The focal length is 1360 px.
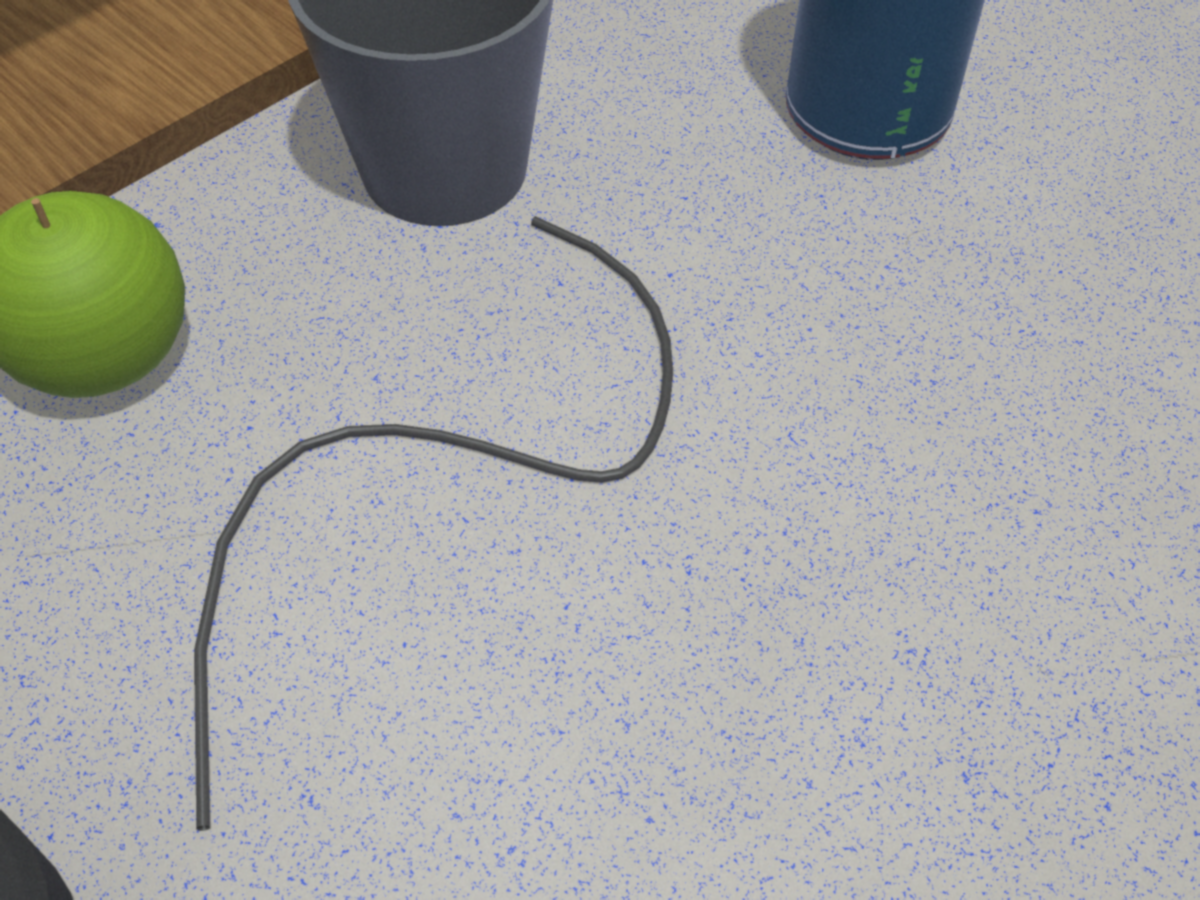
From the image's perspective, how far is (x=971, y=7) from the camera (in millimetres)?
473

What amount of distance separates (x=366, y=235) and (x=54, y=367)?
12.8 centimetres

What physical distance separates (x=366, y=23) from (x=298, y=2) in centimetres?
5.6

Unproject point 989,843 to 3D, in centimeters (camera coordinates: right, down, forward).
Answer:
(10.5, 10.6, 36.5)

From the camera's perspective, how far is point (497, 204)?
50.4 cm

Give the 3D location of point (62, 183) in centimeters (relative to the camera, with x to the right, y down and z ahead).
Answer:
(-19.5, -9.7, 49.3)

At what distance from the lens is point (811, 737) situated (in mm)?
383

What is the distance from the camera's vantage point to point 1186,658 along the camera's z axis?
15.66 inches

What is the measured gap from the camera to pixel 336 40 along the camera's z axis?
432mm

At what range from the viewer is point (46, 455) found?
440 mm

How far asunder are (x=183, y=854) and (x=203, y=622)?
6.8 cm

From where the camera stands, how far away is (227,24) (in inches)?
21.57

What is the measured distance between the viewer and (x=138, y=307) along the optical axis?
1.378 ft

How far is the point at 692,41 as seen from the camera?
1.864 feet

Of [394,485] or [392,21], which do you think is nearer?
[394,485]

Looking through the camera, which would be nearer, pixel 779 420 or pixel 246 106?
pixel 779 420

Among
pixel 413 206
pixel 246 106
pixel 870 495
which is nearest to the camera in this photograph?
pixel 870 495

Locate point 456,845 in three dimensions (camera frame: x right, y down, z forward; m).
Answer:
(-0.038, 0.106, 0.364)

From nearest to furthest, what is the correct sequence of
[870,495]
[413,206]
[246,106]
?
[870,495] → [413,206] → [246,106]

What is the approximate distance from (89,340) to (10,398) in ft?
0.195

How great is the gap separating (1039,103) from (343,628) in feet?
1.141

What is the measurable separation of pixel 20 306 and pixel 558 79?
23.9cm
